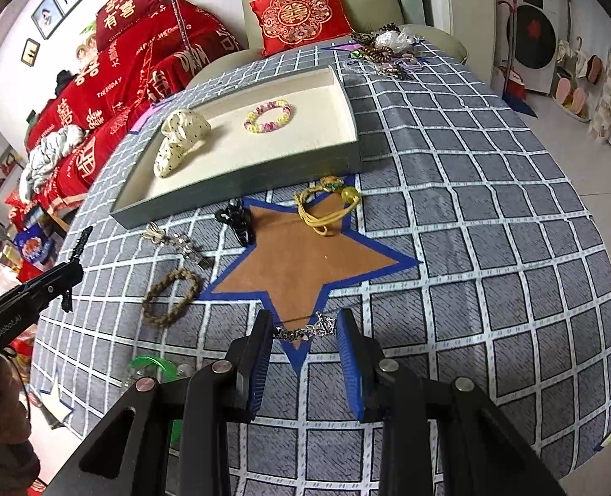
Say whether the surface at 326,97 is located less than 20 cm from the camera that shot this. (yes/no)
no
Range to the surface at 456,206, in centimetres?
Somewhere near 18 cm.
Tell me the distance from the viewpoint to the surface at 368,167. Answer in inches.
The depth is 9 in.
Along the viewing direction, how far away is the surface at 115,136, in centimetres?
Roughly 100 cm.
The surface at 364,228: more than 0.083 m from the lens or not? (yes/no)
yes
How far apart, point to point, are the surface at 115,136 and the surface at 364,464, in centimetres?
I get 154 cm.
